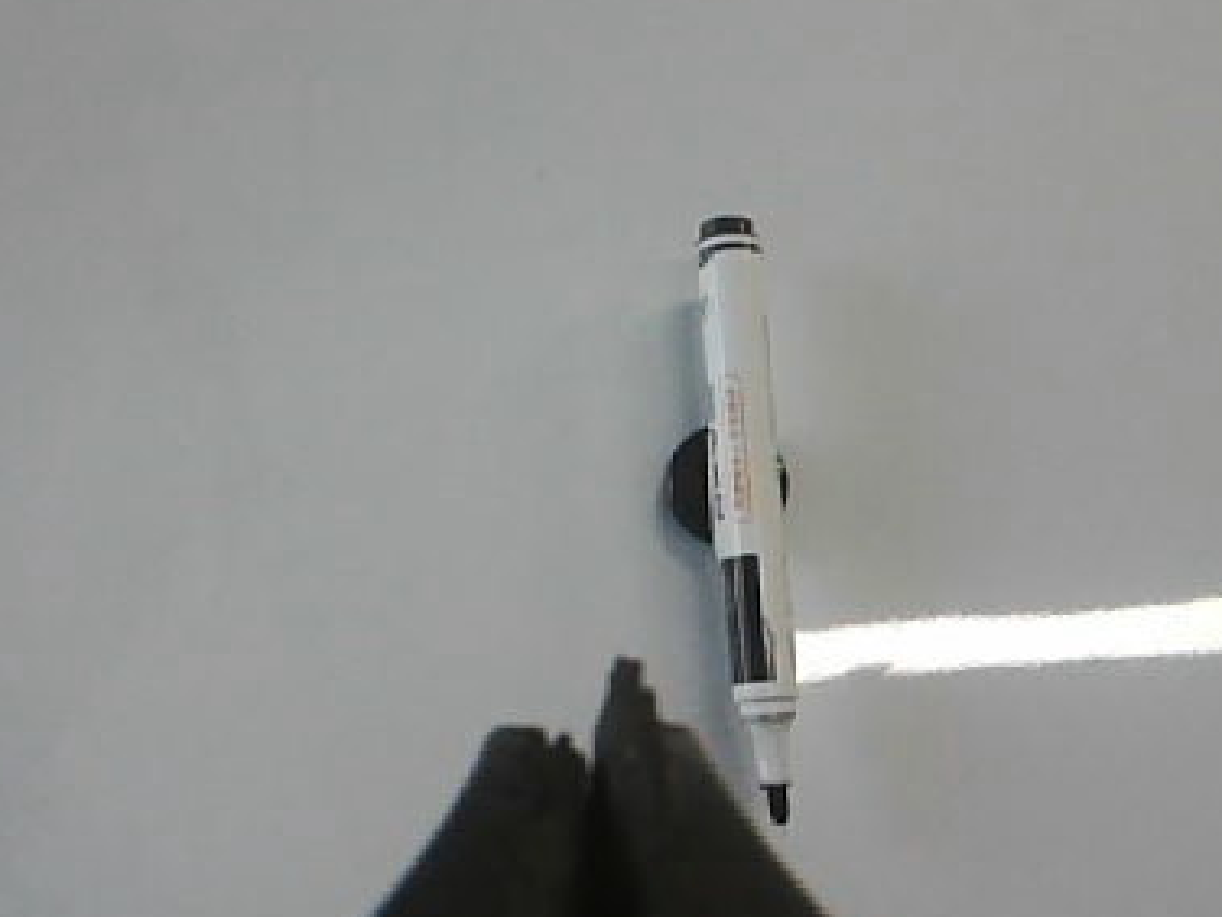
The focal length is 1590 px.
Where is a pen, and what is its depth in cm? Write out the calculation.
Position in the image: (749, 502)
Edges: (723, 215), (771, 818)
Apparent size = √((771 - 723)² + (818 - 215)²) = 605 px
True size ≈ 13.8 cm
Distance = focal length × true size / apparent size = 1590 × 13.8 / 605 = 36.3 cm
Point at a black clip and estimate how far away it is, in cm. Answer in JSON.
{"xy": [684, 489], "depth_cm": 37.9}
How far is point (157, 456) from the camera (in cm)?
38.7
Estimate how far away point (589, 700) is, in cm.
37.3
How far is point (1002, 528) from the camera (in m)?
0.380
